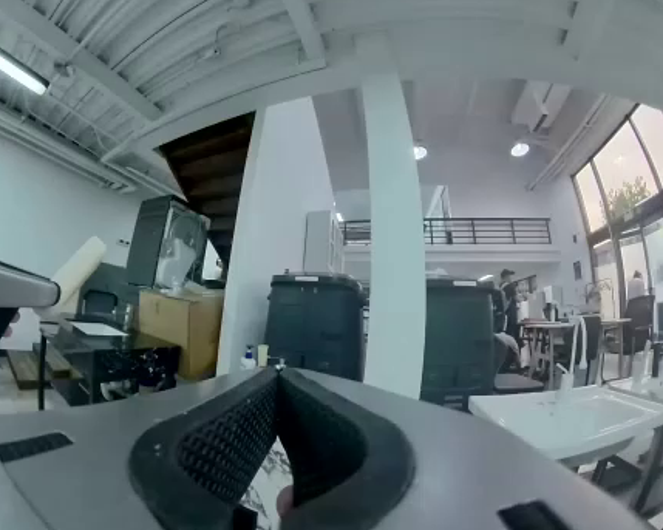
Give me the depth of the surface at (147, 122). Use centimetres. 163.1 centimetres
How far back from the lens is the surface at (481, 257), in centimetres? 554.5 centimetres
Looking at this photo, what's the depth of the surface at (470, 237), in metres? 6.001 metres
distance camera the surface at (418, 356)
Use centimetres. 85.6 centimetres
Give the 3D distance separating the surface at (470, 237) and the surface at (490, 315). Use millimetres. 5692 millimetres
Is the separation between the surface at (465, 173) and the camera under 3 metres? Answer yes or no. no
